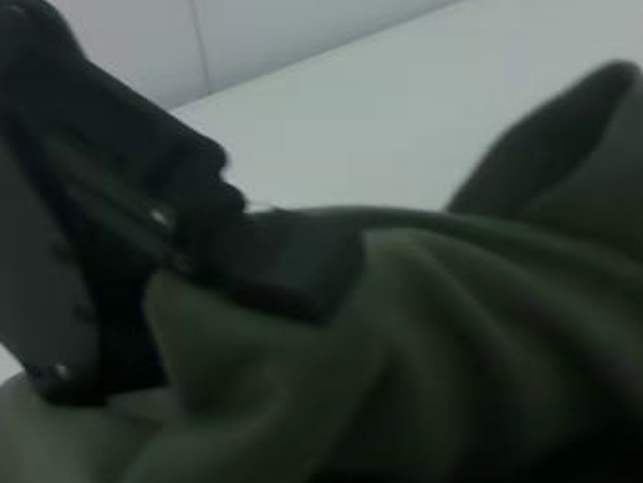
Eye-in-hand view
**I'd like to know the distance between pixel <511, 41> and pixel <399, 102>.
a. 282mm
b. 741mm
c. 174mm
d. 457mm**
c

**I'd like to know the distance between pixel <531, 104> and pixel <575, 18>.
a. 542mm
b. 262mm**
b

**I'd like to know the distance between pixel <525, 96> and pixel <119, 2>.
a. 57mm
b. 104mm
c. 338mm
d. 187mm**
c

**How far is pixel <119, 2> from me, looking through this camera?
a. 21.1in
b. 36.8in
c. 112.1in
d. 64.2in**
b

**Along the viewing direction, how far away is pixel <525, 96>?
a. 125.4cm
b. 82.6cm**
b

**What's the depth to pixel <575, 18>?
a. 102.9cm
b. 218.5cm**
a

